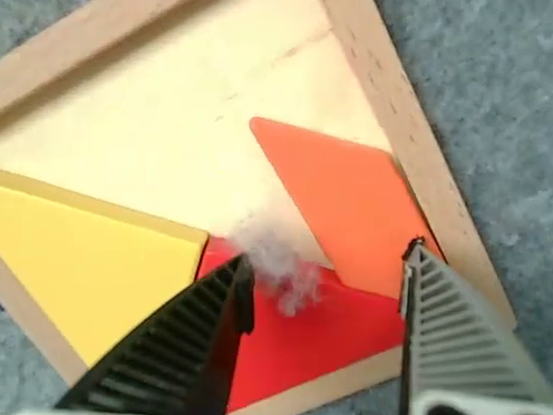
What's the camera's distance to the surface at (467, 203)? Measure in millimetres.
Approximately 128 millimetres.
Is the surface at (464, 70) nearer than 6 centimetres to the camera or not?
No.
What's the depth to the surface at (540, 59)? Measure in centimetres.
Depth: 11 centimetres.
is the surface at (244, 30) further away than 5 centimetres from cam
Yes.
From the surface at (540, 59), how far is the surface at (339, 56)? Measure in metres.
~0.05 metres
